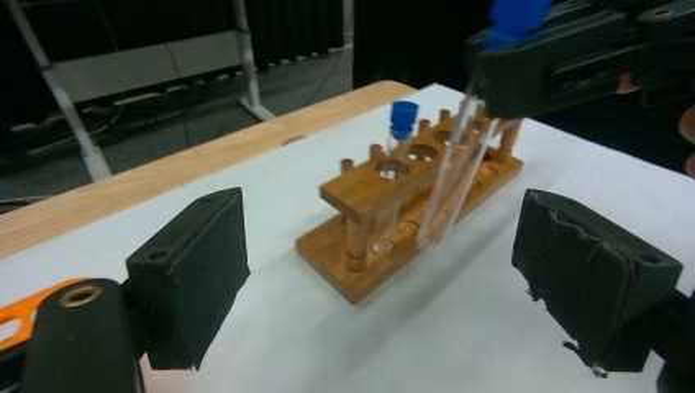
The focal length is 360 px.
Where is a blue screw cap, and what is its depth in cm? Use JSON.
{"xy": [404, 108], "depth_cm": 20.5}
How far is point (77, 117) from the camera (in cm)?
135.5
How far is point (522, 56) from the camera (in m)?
0.104
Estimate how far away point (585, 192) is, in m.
0.348
